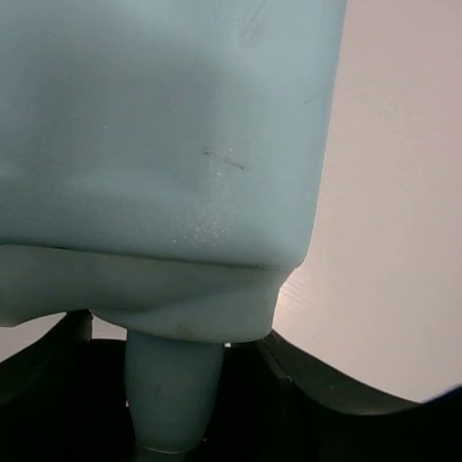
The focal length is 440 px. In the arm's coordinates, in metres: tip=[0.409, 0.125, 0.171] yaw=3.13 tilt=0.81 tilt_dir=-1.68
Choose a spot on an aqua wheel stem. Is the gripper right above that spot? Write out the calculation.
Aqua wheel stem: at (175, 390)
Going straight down, the gripper lands at: (162, 313)
Offset right in the picture ≈ -0.001 m
Offset up in the picture ≈ -0.009 m
Picture right, in the arm's axes = (cos(yaw), sin(yaw)) = (cos(3.13), sin(3.13)) = (-1.000, 0.012)
Picture up, in the arm's axes = (-sin(yaw), cos(yaw)) = (-0.012, -1.000)
Move = offset right · picture right + offset up · picture up = -0.001 · (-1.000, 0.012) + (-0.009) · (-0.012, -1.000) = (0.001, 0.009) m
New position = tip + move = (0.409, 0.125) + (0.001, 0.009) = (0.410, 0.134) m
Length of the move = √(0.001² + 0.009²) = 0.009 m
Lined up (within 0.02 m)? 0.009 < 0.02, so yes
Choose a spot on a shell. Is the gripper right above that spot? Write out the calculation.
Shell: at (85, 135)
Going straight down, the gripper lands at: (162, 313)
Offset right in the picture ≈ -0.019 m
Offset up in the picture ≈ 0.046 m
Picture right, in the arm's axes = (cos(yaw), sin(yaw)) = (cos(3.13), sin(3.13)) = (-1.000, 0.012)
Picture up, in the arm's axes = (-sin(yaw), cos(yaw)) = (-0.012, -1.000)
Move = offset right · picture right + offset up · picture up = -0.019 · (-1.000, 0.012) + 0.046 · (-0.012, -1.000) = (0.018, -0.046) m
New position = tip + move = (0.409, 0.125) + (0.018, -0.046) = (0.427, 0.079) m
Length of the move = √(0.018² + (-0.046)²) = 0.049 m
Lined up (within 0.02 m)? 0.049 ≥ 0.02, so no
